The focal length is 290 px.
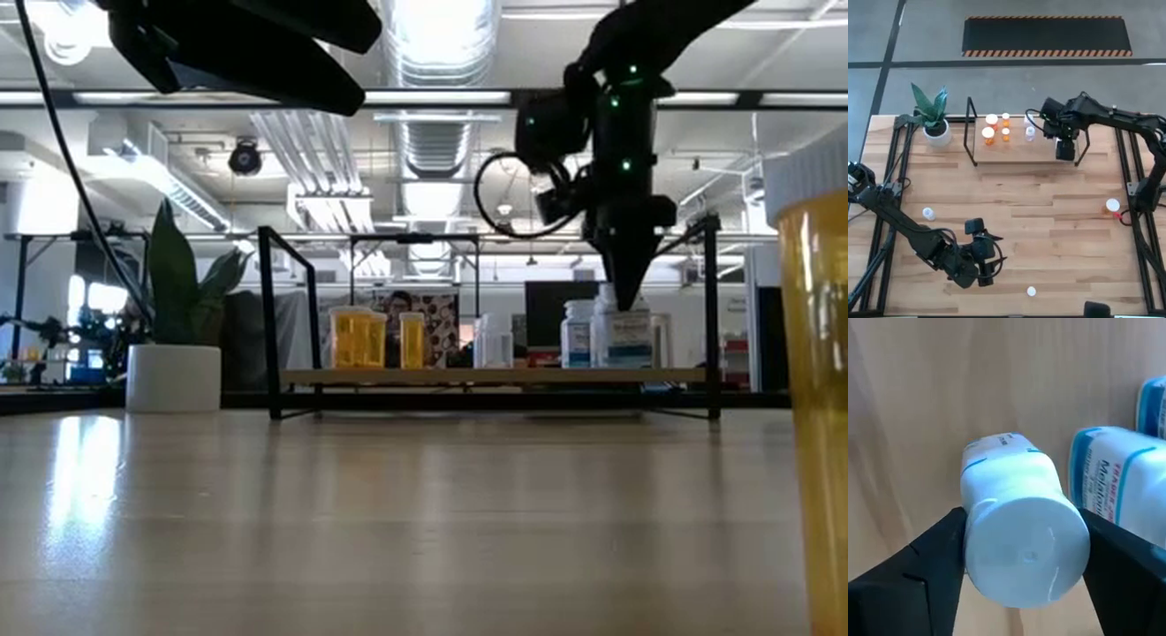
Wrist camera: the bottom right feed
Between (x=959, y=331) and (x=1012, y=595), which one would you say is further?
(x=959, y=331)

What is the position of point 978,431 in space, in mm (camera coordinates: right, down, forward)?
(-16, -25, 162)

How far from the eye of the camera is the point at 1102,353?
0.163 m

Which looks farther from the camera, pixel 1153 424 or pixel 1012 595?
pixel 1153 424

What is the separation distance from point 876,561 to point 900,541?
0.025m

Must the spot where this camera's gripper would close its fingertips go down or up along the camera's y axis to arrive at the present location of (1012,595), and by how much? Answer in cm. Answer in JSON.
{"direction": "down", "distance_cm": 1.9}

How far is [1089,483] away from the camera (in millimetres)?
155

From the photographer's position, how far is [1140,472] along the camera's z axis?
0.388ft

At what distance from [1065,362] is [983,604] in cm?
21.1

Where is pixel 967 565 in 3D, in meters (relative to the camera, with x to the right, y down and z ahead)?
(-0.012, 0.027, 0.088)

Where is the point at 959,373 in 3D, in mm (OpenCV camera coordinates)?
(-25, -54, 150)

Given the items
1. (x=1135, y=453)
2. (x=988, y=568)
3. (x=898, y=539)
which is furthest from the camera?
(x=898, y=539)

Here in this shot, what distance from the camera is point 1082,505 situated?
0.555 feet

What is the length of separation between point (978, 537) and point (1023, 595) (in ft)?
0.084

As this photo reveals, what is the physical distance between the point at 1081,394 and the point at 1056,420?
0.021 meters

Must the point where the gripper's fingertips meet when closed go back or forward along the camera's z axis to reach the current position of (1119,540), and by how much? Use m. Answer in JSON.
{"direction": "back", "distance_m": 0.031}

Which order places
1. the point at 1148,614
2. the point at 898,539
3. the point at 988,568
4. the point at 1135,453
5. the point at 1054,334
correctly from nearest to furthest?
the point at 1148,614
the point at 988,568
the point at 1135,453
the point at 1054,334
the point at 898,539

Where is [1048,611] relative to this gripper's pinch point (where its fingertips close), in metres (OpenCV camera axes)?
(0.032, 0.112, 0.172)

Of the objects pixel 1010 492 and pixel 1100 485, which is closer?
pixel 1010 492

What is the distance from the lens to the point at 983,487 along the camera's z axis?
0.333 feet

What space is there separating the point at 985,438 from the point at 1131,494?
0.080 meters

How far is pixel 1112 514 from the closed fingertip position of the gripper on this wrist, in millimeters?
47

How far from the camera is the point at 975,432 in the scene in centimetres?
16.2

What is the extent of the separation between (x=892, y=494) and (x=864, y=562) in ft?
0.199

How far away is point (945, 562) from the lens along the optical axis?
0.242 ft

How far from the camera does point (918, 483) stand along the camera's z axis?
0.688 feet

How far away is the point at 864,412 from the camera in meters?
0.186
